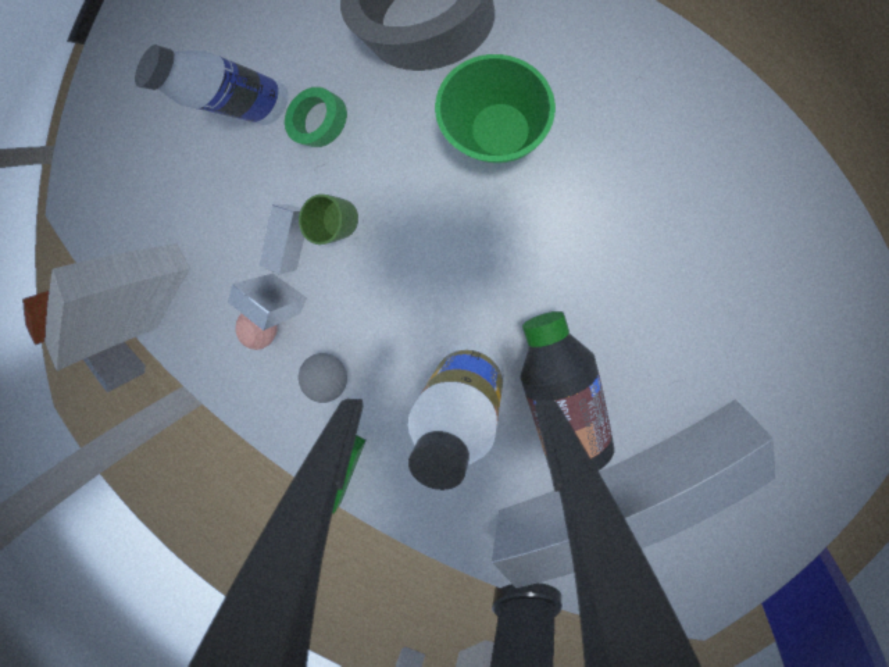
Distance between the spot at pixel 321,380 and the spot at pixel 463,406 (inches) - 5.3 inches
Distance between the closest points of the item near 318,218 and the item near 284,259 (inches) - 0.4 inches
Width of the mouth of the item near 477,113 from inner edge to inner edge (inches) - 2.4 inches
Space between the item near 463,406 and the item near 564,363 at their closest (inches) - 0.6 inches
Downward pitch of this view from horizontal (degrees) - 69°
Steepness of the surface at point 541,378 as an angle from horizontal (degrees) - 42°
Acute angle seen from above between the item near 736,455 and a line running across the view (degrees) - 33°
